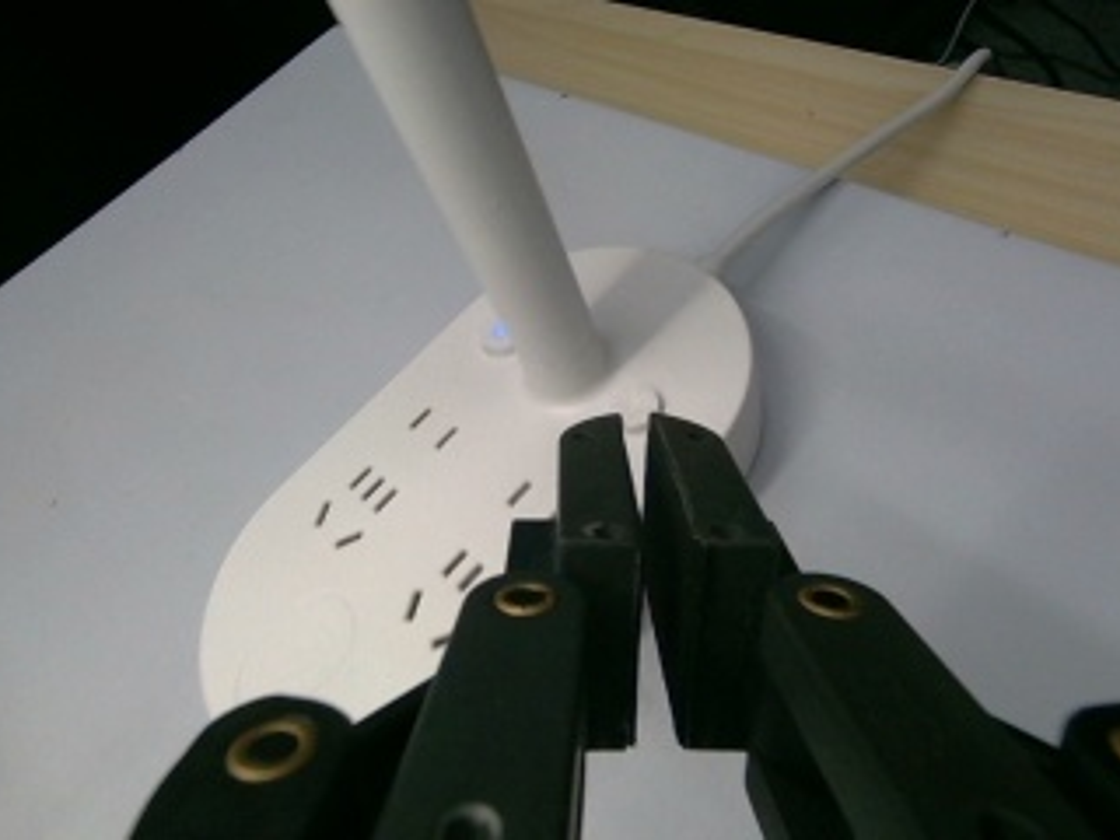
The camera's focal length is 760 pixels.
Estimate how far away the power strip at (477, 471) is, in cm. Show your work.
Physical span ≈ 17.2 cm
Endpoints: (201, 655), (732, 303)
Span in the image = √((732 − 201)² + (655 − 303)²) = 637 px
Distance from the camera = focal length × physical span ÷ span in the image = 760 × 17.2 ÷ 637 = 20.5 cm
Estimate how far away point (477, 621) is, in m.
0.065
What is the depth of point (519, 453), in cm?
20.6
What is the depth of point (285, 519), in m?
0.217
